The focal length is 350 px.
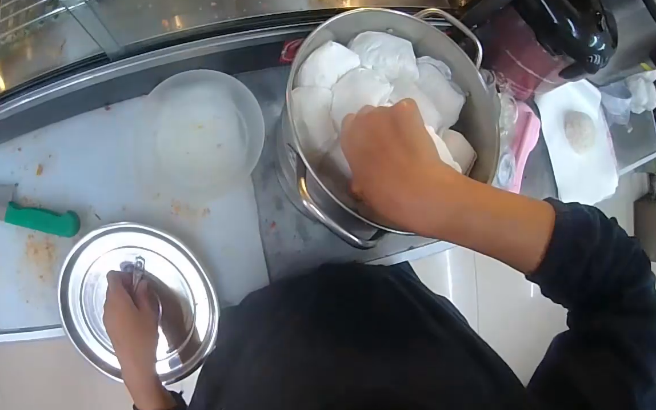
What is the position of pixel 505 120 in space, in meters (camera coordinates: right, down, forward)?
(0.269, -0.123, 0.468)

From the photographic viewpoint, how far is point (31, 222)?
0.34m

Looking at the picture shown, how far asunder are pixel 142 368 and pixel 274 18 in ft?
1.29

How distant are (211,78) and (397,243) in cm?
33.0

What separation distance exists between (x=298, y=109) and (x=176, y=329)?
1.034 feet

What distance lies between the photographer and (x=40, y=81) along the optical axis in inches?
10.31

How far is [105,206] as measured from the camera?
38.8 centimetres

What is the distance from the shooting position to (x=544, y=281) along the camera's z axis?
0.23 meters

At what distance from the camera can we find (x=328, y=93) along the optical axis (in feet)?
1.09

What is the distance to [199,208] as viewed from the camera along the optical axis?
41.8 centimetres

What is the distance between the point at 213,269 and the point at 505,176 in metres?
0.42

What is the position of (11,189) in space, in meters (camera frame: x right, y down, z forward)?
(-0.440, -0.027, 0.349)

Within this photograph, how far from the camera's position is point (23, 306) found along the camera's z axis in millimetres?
349

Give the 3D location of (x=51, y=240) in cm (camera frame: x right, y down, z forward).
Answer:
(-37.0, 4.8, 36.8)

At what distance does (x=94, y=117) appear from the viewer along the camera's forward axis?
388 mm

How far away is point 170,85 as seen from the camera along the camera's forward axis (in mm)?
372

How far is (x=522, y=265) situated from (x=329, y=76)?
241mm
